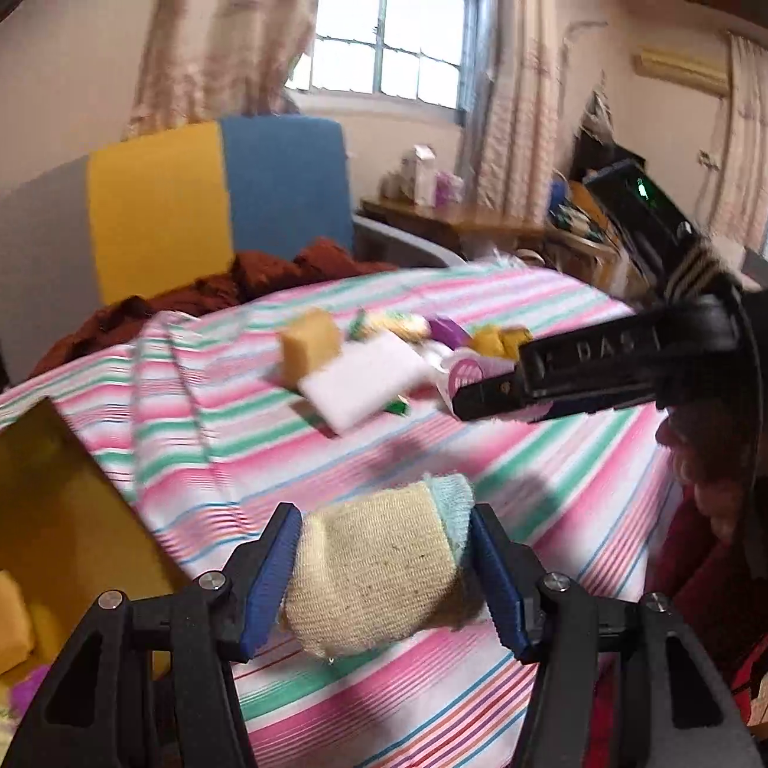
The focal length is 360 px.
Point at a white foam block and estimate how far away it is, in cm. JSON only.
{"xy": [379, 369], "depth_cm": 30.8}
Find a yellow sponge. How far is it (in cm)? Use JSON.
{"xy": [310, 339], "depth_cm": 31.1}
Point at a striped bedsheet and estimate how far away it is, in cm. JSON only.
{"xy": [182, 414], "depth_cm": 29.1}
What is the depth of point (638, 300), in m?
2.17
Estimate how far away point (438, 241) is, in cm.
104.1
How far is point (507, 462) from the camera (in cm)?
28.1
